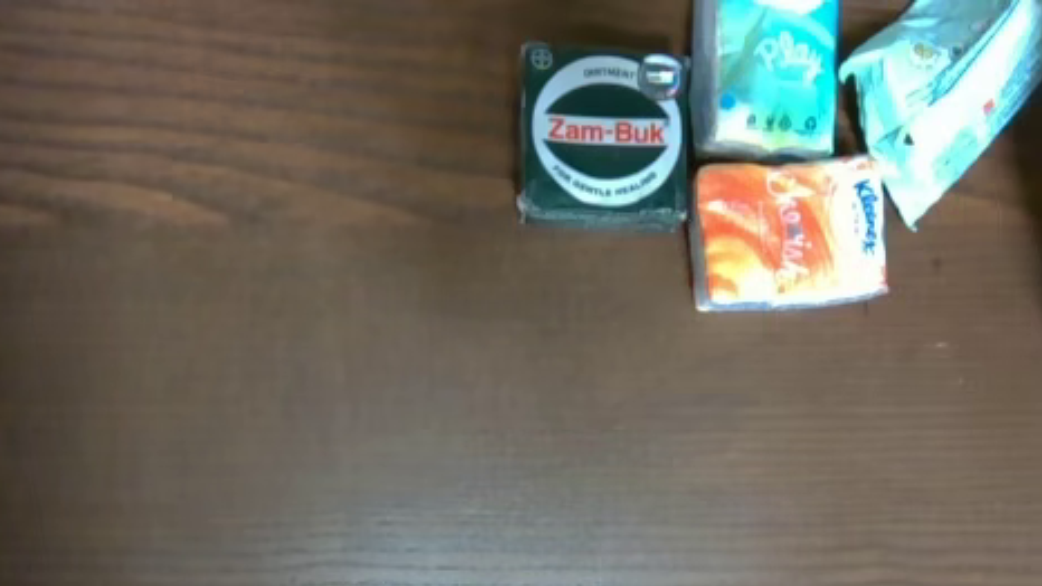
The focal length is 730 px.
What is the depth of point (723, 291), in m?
0.273
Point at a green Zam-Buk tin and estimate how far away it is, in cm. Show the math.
Pixel: (604, 115)
Edge pixels: (603, 226), (606, 49)
Apparent size = √((606 - 603)² + (226 - 49)²) = 177 px
Actual size ≈ 6.5 cm
Distance = focal length · actual size / apparent size = 730 · 6.5 / 177 = 26.8 cm
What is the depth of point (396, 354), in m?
0.286
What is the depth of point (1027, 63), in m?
0.277
